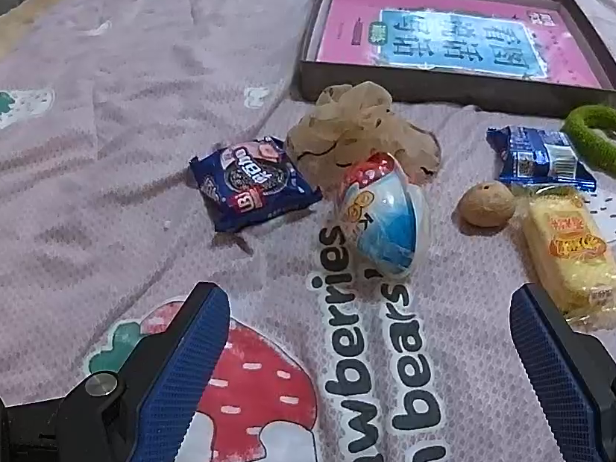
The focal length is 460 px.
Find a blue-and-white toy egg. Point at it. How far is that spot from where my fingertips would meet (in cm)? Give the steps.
Where the fingertips would meet: at (371, 285), depth ≈ 13.1 cm
Blue-and-white toy egg: at (385, 216), depth ≈ 22.7 cm
Forward = object depth − fingertip depth = 22.7 − 13.1 = 9.6 cm
Right of the fingertips ≈ 0.7 cm
Down from the fingertips ≈ -1.0 cm
Distance = √(forward² + right² + down²) = √(9.6² + 0.7² + (-1.0)²) = 9.7 cm
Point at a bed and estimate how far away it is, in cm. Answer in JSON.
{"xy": [9, 254], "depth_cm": 22.6}
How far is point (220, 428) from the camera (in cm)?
17.7
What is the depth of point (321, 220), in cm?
27.9
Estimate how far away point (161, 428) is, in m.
0.070
